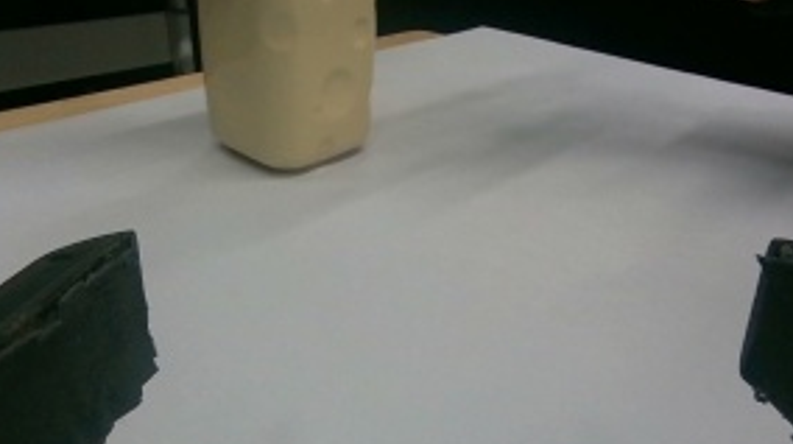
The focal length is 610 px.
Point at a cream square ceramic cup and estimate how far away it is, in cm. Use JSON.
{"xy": [286, 15], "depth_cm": 31.4}
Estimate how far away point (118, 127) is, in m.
0.410
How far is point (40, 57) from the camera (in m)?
1.650
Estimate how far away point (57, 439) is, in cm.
6.6
